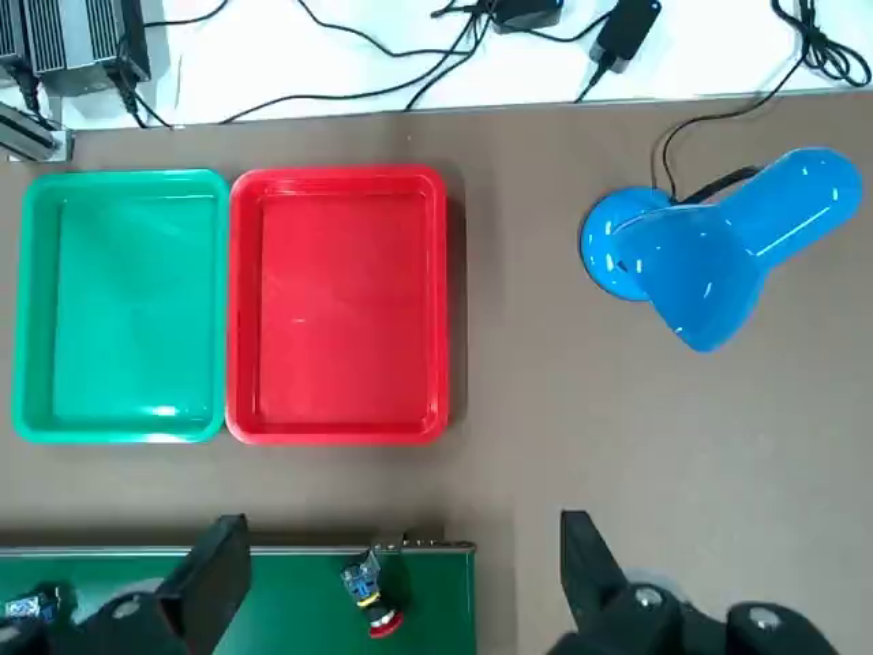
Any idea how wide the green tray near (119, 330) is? around 25.7 centimeters
